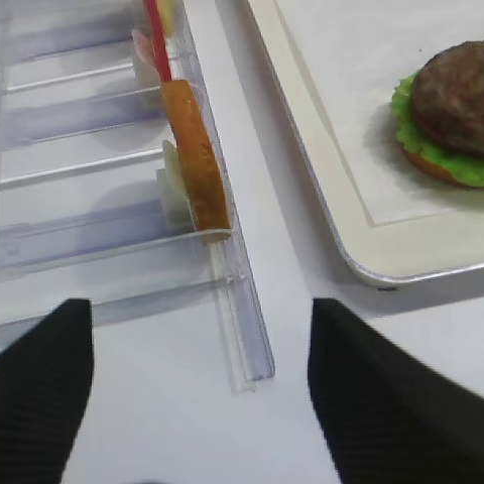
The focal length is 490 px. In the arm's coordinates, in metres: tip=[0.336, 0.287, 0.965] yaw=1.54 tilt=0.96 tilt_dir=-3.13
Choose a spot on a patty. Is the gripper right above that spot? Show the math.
Patty: pixel (466, 91)
Where the gripper would land: (219, 447)
Gap right in the image: about 0.165 m
Gap up in the image: about 0.200 m
Image right, in the arm's axes = (cos(yaw), sin(yaw)) = (cos(1.54), sin(1.54)) = (0.031, 1.000)
Image up, in the arm's axes = (-sin(yaw), cos(yaw)) = (-1.000, 0.031)
Move = gap right * image right + gap up * image up = 0.165 * (0.031, 1.000) + 0.200 * (-1.000, 0.031) = (-0.195, 0.171) m
Target = tip + move = (0.336, 0.287) + (-0.195, 0.171) = (0.141, 0.458) m
Distance to move = sqrt((-0.195)^2 + 0.171^2) = 0.259 m
Lined up (within 0.02 m)? 0.259 >= 0.02, so no
